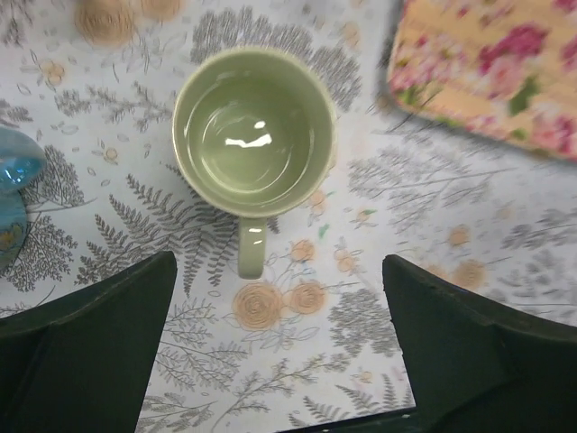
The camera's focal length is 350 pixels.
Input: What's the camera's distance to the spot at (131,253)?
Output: It's about 26.4 centimeters away.
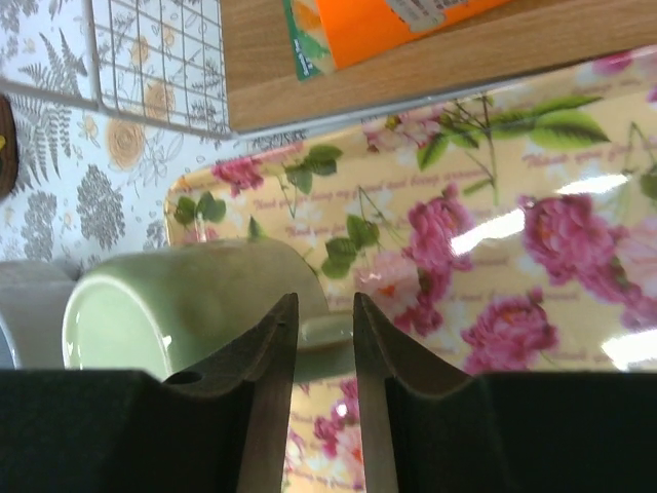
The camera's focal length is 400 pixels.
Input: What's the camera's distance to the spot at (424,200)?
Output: It's about 17.6 centimeters away.
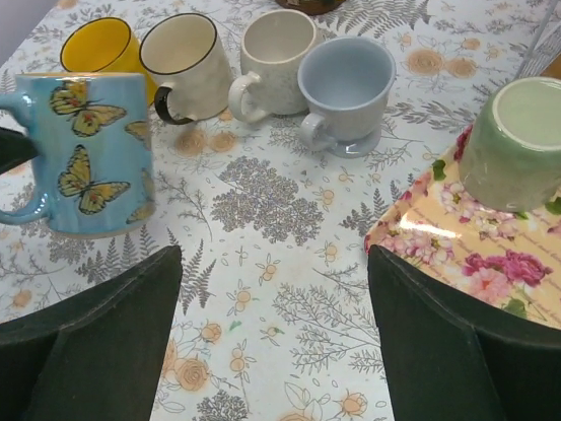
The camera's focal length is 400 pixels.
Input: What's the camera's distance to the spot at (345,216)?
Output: It's about 39.6 centimeters away.
